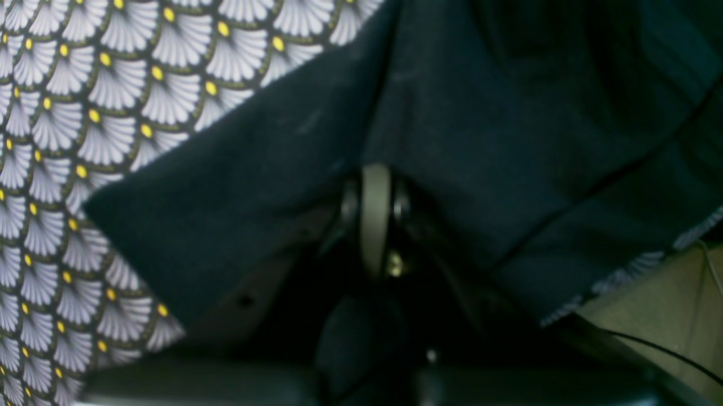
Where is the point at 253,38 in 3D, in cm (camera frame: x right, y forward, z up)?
(-5.2, 14.0, 7.7)

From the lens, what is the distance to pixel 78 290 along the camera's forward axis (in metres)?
0.15

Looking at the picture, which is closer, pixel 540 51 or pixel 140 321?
pixel 540 51

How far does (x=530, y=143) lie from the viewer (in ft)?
0.36

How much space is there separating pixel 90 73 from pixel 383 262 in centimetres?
16.8

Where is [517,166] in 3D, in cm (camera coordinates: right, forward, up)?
(5.3, 10.9, 1.4)

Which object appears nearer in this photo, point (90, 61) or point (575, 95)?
point (575, 95)

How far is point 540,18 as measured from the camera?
0.356 feet

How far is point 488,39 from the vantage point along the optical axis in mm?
110

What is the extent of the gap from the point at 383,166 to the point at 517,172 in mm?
48

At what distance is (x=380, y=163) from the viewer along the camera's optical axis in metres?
0.12

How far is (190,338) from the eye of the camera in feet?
0.18

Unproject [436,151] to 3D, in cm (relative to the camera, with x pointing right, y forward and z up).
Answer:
(2.5, 11.0, 1.9)

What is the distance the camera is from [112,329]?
0.15 meters

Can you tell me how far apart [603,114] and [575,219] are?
0.126 feet

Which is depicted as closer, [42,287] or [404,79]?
[404,79]

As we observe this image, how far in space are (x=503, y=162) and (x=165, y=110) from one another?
0.498 feet

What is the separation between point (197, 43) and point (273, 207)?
0.09 metres

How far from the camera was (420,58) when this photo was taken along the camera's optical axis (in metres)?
0.11

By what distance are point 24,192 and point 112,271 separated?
0.06 meters

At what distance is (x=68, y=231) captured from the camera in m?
0.15
